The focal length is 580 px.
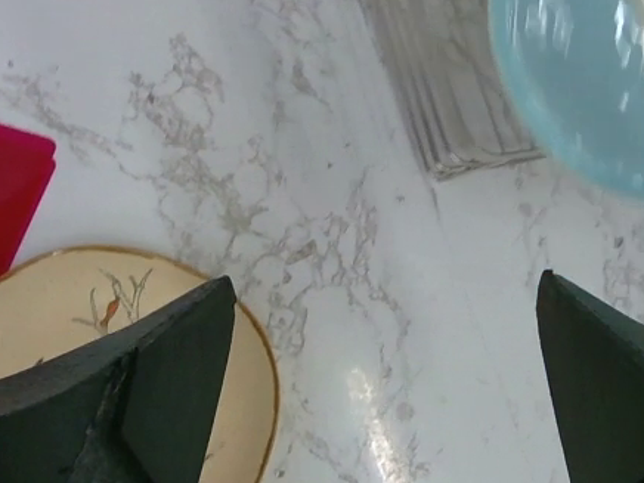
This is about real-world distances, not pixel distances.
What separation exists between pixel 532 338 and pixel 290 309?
19.4 centimetres

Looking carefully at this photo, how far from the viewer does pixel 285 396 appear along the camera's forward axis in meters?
0.399

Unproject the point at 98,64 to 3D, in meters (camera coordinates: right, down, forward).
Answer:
(-0.156, -0.125, 0.421)

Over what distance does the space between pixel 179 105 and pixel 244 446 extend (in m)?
0.239

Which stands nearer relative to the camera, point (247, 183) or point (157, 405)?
point (157, 405)

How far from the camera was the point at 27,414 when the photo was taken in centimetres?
7.2

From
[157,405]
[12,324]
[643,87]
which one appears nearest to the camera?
[157,405]

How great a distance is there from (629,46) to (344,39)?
0.907ft

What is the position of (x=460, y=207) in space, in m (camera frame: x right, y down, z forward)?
(0.112, -0.027, 0.459)

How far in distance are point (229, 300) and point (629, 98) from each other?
0.201 m

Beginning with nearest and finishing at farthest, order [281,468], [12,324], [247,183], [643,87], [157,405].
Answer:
[157,405] < [643,87] < [12,324] < [281,468] < [247,183]

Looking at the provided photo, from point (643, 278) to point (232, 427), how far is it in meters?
0.366

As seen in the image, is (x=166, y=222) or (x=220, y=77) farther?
(x=220, y=77)

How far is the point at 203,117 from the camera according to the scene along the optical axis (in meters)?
0.429

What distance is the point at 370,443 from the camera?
0.403 meters

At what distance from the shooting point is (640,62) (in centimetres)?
23.5

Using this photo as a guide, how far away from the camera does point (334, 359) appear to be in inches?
16.20

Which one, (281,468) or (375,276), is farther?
(375,276)

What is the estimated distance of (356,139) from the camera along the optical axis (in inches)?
17.81

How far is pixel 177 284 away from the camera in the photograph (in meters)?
0.379

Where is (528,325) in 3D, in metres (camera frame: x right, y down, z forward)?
(0.164, 0.067, 0.449)

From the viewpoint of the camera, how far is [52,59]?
0.415m

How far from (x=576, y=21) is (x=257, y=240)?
260 mm
